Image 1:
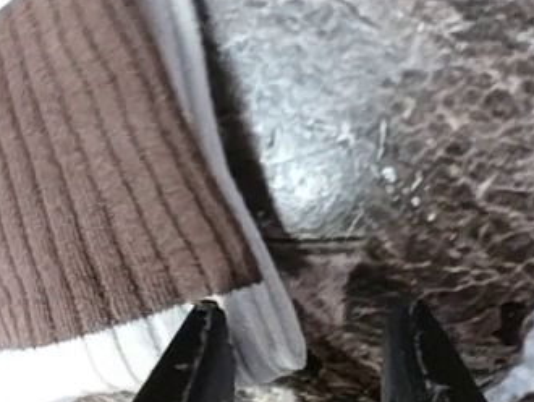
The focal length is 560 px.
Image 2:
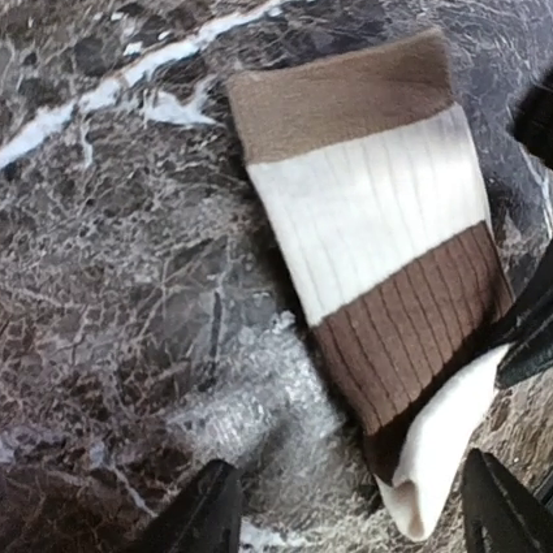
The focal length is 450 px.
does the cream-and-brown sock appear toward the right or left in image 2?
right
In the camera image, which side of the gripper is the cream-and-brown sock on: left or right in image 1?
left
